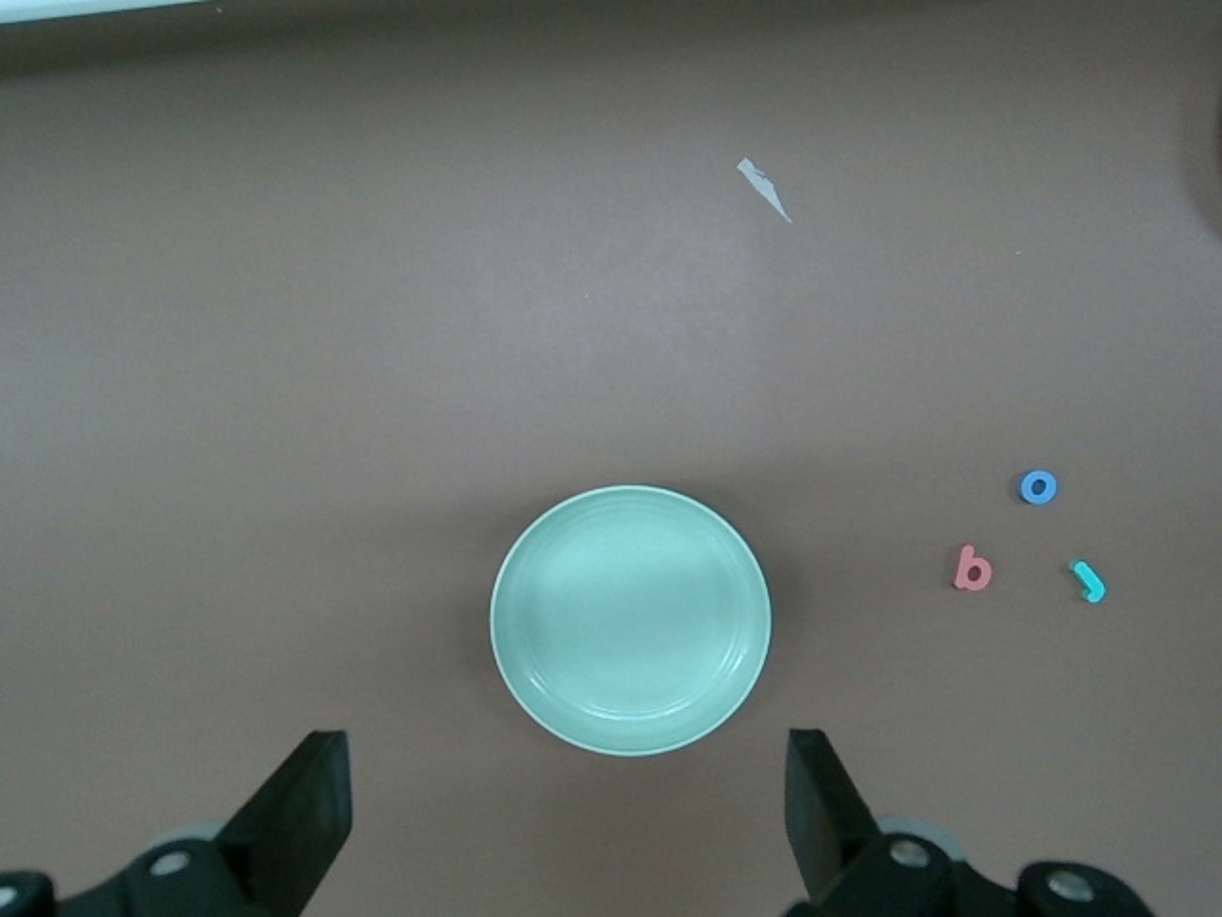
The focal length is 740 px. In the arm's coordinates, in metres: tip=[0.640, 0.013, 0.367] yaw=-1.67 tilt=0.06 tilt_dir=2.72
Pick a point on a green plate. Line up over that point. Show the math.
Green plate: pixel (631, 600)
Where the gripper would land: (612, 478)
Offset right in the picture: about 0.013 m
Offset up in the picture: about -0.089 m
Picture right, in the arm's axes = (cos(yaw), sin(yaw)) = (cos(-1.67), sin(-1.67)) = (-0.099, -0.995)
Picture up, in the arm's axes = (-sin(yaw), cos(yaw)) = (0.995, -0.099)
Move = offset right * picture right + offset up * picture up = 0.013 * (-0.099, -0.995) + (-0.089) * (0.995, -0.099) = (-0.090, -0.004) m
Target = tip + move = (0.640, 0.013) + (-0.090, -0.004) = (0.550, 0.009) m
Distance to move = sqrt((-0.090)^2 + (-0.004)^2) = 0.090 m
Lined up to begin with (within 0.02 m)? 0.090 >= 0.02, so no
